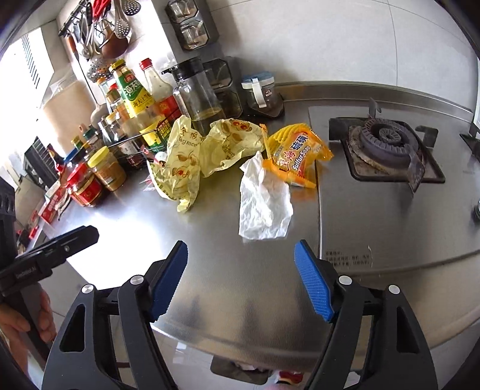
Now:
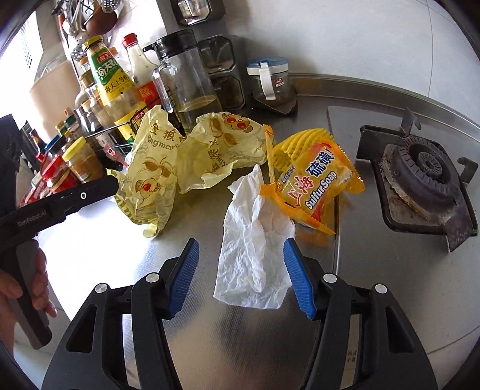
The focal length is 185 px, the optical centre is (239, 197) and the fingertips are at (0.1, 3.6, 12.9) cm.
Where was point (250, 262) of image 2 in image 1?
[262, 209]
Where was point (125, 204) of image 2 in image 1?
[163, 186]
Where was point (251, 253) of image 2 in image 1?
[261, 202]
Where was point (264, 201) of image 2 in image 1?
[266, 173]
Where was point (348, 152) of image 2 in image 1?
[321, 135]
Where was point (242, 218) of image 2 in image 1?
[252, 183]
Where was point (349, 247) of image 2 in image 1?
[328, 198]
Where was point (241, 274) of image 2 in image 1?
[256, 217]
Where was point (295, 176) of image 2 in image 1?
[283, 151]
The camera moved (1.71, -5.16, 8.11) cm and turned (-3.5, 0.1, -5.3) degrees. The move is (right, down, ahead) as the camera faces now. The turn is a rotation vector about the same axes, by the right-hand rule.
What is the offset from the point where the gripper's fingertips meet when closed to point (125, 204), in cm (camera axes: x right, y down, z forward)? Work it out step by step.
Same point in image 1: (163, 186)
Lens distortion: too large to triangulate
Depth ≈ 17.9 cm
Right of the camera ≈ -12.7 cm
Down from the camera ≈ 0.8 cm
From the fingertips = (right, down, depth) − fingertips = (-12.7, 0.8, 17.9) − (0.1, 3.6, 12.9) = (-12.8, -2.8, 5.0) cm
If I closed now, would that point be between the fingertips? no
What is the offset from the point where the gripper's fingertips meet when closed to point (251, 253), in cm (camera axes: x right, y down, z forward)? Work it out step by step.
Same point in image 1: (261, 202)
Lens distortion: small
Without the rotation = (261, 202) rotated by (3.5, -0.1, 5.3) degrees = (261, 193)
Disparity in y = 193 − 253 = -60 px
Pixels from centre = 193 − 197 = -4 px
Depth = (focal length × move down − pixels from centre × move ahead) ÷ disparity = (185 × (-5.16) − (-4) × 8.11) ÷ (-60) = (-954.6 − (-32.44)) ÷ (-60) = -922.16 ÷ (-60) = 15.4 cm
Right of the camera ≈ 1.1 cm
Down from the camera ≈ 4.8 cm
From the fingertips = (right, down, depth) − fingertips = (1.1, 4.8, 15.4) − (0.1, 3.6, 12.9) = (1.0, 1.2, 2.5) cm
If I closed now, would that point be between the fingertips? no
